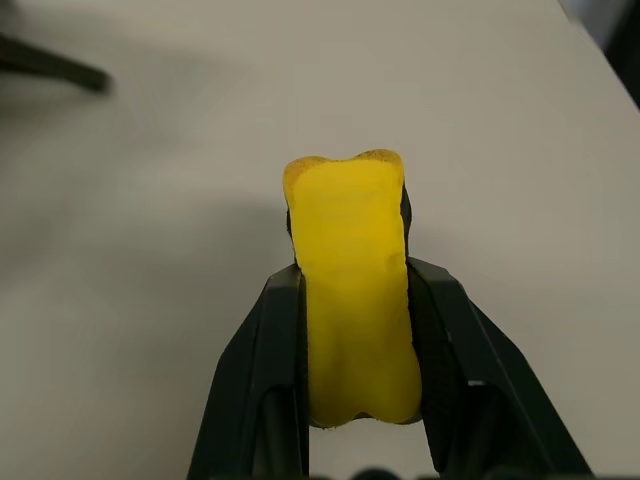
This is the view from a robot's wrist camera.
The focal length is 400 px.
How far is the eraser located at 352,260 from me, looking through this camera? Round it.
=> I'd say 9 cm.
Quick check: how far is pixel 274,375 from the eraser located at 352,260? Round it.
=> The distance is about 3 cm.
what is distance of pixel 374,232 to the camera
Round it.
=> Depth: 9 cm.
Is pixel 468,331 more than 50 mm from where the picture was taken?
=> Yes.
